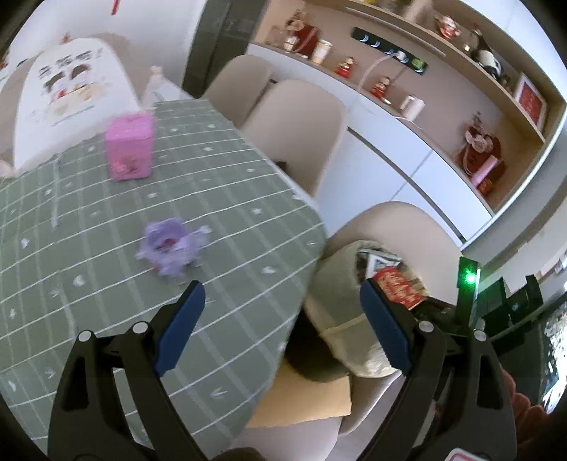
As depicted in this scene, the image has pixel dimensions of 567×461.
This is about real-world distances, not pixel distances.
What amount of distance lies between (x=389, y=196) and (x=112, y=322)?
107.5 centimetres

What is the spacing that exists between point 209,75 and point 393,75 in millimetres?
1365

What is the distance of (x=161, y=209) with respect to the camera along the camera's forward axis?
29.4cm

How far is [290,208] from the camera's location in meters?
0.402

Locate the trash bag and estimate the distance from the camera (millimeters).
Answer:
(337, 276), 311 millimeters

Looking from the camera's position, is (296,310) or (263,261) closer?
(296,310)

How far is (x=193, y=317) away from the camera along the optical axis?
0.095 meters

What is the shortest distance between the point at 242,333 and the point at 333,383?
0.352m

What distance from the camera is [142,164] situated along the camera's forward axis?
0.285 metres

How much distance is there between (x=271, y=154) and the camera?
1003 millimetres

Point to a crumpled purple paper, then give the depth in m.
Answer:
(170, 248), 0.228 m

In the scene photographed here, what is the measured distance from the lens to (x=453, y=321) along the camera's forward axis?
185mm

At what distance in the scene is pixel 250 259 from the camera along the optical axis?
0.993 ft

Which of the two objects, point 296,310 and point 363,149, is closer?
point 296,310

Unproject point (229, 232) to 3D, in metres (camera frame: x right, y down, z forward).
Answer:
(-0.077, 0.010, 0.317)

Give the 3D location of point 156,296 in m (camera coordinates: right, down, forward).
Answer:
(-0.148, 0.084, 0.217)

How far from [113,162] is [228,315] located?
28.1cm

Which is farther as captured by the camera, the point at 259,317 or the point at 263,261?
the point at 263,261

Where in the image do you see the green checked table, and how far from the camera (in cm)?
(106, 301), 18.4 cm

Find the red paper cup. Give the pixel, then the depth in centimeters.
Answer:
(397,289), 27.3 centimeters

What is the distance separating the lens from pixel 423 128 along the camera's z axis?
91.1 centimetres

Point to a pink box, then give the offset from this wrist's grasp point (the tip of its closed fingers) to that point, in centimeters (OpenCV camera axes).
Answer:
(131,149), offset (-21.9, -14.8, 11.9)
